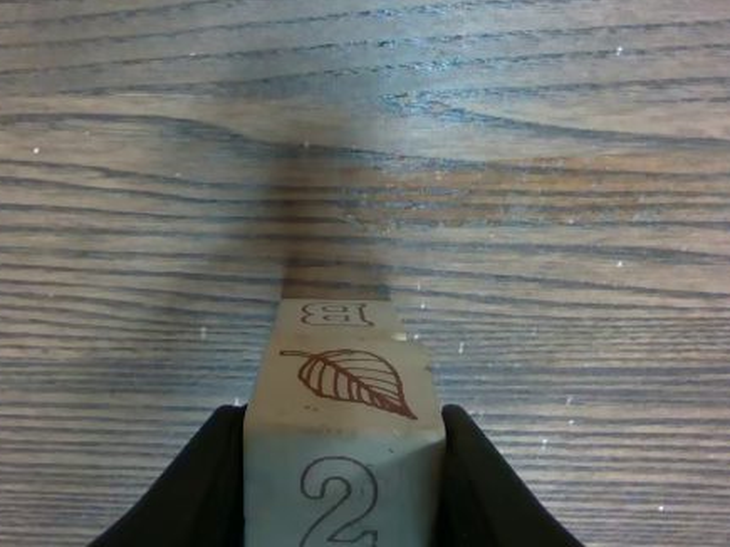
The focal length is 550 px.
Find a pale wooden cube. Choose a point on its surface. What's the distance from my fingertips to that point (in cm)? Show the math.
Where the fingertips would meet: at (320, 439), depth ≈ 9.5 cm
Pale wooden cube: at (344, 421), depth ≈ 8.1 cm
Ahead = object depth − fingertip depth = 8.1 − 9.5 = -1.4 cm
Right of the fingertips ≈ 0.4 cm
Down from the fingertips ≈ -0.8 cm
Total distance = √(ahead² + right² + down²) = √((-1.4)² + 0.4² + (-0.8)²) = 1.7 cm
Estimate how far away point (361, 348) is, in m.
0.107
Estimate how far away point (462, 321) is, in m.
0.151
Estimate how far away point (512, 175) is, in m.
0.145
